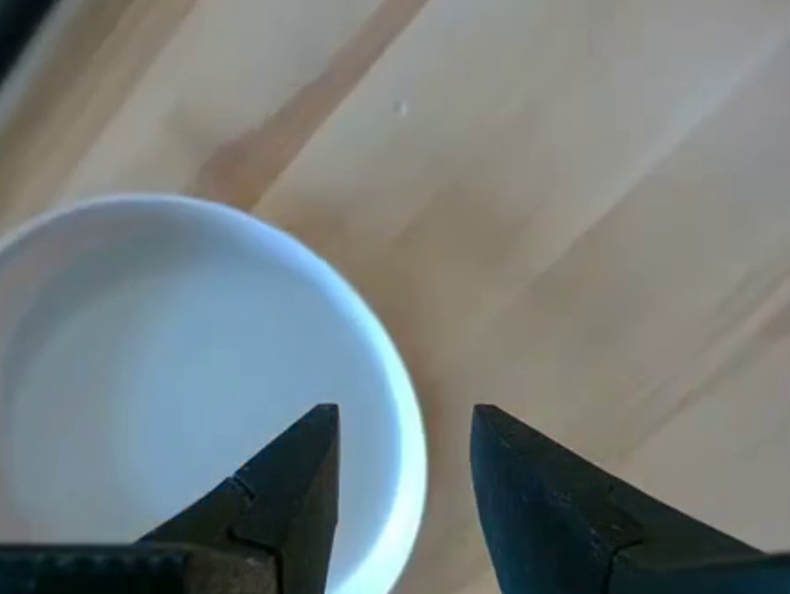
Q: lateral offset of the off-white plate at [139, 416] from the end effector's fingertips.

left: 9.7 cm

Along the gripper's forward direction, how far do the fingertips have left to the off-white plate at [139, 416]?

10.8 cm

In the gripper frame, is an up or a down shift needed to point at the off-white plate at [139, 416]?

down

